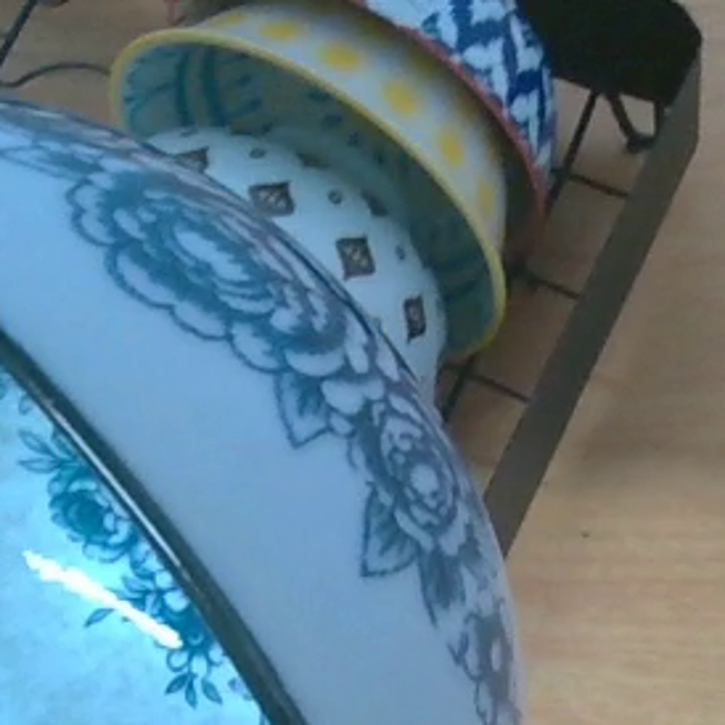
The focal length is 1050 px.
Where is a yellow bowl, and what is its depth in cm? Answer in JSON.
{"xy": [297, 64], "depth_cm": 23.1}
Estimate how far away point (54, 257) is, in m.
0.073
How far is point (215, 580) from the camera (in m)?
0.068
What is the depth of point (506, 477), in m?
0.264
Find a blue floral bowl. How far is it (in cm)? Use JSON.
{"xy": [128, 594], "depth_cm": 15.4}
